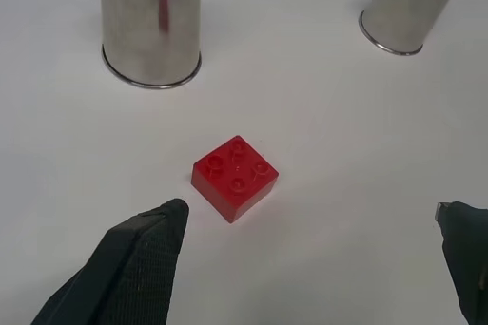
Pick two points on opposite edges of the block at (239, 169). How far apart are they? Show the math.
Actual size ≈ 3.5 cm
Opposite edges: (208, 200), (257, 153)
Apparent size = √((257 - 208)² + (200 - 153)²) = 68 px
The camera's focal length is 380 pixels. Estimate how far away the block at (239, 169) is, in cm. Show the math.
Depth = focal length · actual size / apparent size = 380 · 3.5 / 68 = 19.6 cm
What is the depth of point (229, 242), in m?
0.18
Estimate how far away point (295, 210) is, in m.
0.20
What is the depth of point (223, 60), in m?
0.25
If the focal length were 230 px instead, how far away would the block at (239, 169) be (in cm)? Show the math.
Depth = focal length · actual size / apparent size = 230 · 3.5 / 68 = 11.8 cm
